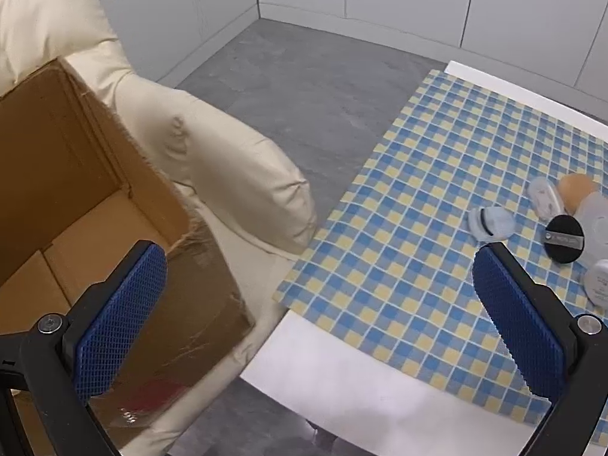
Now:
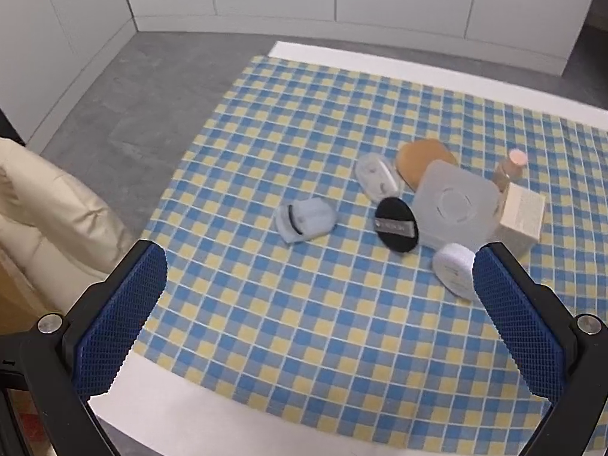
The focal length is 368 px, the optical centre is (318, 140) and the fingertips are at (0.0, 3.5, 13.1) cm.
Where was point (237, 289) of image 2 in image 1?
[430, 277]
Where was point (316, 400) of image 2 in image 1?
[487, 381]
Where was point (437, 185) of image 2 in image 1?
[593, 213]
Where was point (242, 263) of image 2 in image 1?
[435, 254]
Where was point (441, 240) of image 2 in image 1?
[595, 257]
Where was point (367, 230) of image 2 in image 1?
[535, 241]
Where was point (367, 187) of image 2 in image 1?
[538, 204]
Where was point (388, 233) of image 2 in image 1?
[558, 245]
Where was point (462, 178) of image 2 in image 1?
out of view
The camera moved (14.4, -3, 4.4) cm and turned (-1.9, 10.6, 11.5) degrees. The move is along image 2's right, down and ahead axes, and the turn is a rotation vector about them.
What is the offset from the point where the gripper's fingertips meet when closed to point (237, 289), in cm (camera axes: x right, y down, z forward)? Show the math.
Same point in image 1: (430, 277)
Lens distortion: too large to triangulate
Depth ≈ 30.8 cm
Right of the camera ≈ -7.3 cm
Down from the camera ≈ 13.5 cm
Offset = (right, down, depth) - fingertips = (-7.3, 13.5, 30.8) - (0.0, 3.5, 13.1) = (-7.3, 10.0, 17.7) cm
Between the fingers? no
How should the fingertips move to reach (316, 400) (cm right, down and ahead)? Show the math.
Same point in image 1: (487, 381)
Lens distortion: too large to triangulate
Depth ≈ 24.3 cm
Right of the camera ≈ -0.2 cm
Down from the camera ≈ 20.9 cm
Offset = (right, down, depth) - fingertips = (-0.2, 20.9, 24.3) - (0.0, 3.5, 13.1) = (-0.2, 17.4, 11.2) cm
Between the fingers? no
